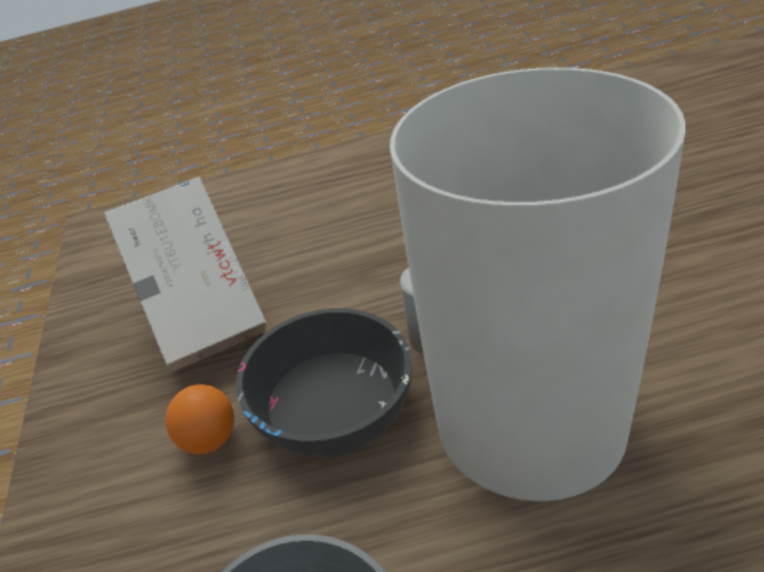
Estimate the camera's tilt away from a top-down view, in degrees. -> 51°
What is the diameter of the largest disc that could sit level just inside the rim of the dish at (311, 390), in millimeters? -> 96 millimetres
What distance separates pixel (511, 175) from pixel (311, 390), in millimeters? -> 178 millimetres
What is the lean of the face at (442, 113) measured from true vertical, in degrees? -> 0°
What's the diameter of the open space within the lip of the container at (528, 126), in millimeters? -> 106 millimetres
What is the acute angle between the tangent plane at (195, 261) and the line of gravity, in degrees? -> 52°
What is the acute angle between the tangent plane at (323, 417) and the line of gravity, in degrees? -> 90°
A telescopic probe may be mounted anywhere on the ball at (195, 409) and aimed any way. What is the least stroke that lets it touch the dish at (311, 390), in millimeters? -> 6 millimetres
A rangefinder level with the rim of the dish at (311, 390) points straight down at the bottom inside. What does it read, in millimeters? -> 28 millimetres
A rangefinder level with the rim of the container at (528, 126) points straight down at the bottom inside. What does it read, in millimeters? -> 178 millimetres
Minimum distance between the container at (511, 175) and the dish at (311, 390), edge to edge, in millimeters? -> 12 millimetres
